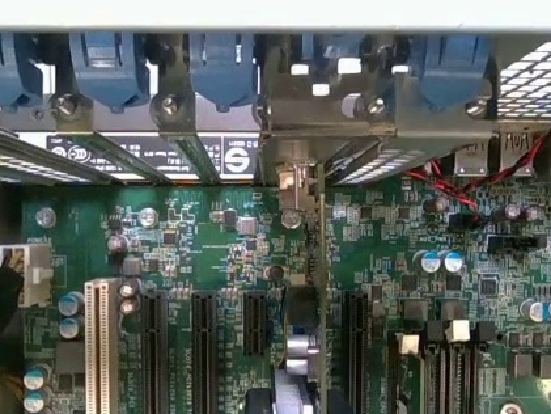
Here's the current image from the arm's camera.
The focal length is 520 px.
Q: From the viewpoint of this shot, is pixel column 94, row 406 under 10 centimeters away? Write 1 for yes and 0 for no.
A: 0
